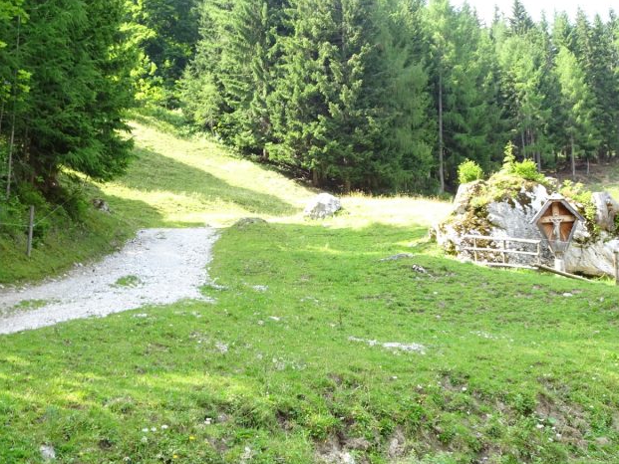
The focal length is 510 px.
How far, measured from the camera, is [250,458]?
20.2 feet

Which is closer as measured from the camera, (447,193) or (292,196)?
(292,196)

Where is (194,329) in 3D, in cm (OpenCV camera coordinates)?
(-237, 199, 1034)

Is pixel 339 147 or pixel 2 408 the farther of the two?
pixel 339 147

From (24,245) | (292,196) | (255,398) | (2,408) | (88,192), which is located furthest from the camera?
(292,196)

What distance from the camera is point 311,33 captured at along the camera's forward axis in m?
45.9

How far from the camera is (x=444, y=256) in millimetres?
22071

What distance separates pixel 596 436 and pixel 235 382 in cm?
597

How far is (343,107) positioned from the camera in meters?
44.4

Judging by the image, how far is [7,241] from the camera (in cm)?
1499

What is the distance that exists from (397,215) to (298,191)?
44.2 feet

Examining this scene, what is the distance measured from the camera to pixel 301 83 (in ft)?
147

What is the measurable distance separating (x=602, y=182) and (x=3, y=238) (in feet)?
222

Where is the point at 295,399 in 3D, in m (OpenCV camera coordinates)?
(-0.22, 2.48, 7.53)

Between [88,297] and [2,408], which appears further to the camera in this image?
[88,297]

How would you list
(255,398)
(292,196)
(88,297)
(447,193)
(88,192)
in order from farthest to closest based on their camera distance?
(447,193), (292,196), (88,192), (88,297), (255,398)

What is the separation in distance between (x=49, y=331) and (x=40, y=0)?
1268cm

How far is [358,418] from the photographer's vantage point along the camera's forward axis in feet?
24.5

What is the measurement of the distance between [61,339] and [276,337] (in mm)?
4129

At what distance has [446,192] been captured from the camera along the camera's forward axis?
54.8 m

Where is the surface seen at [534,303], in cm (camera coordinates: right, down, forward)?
(680, 217, 1584)

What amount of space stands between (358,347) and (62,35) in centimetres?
1413

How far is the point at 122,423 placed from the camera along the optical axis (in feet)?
19.7
